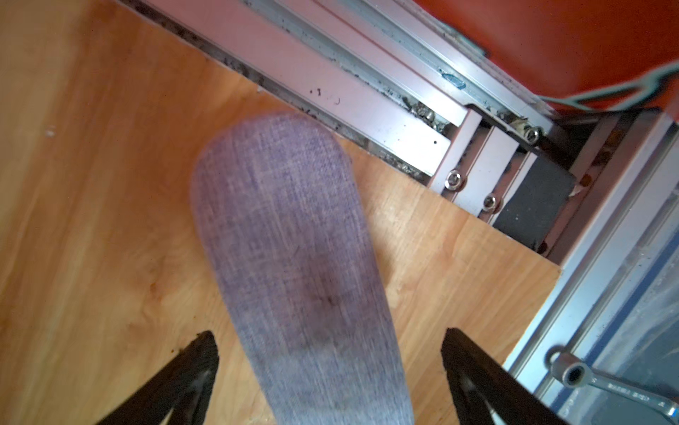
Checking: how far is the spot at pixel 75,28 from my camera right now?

9.2 cm

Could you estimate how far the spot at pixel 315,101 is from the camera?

11.9 cm

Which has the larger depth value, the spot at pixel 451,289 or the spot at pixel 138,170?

the spot at pixel 451,289

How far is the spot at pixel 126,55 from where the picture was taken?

9.6 cm

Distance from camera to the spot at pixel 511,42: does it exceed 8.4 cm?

yes

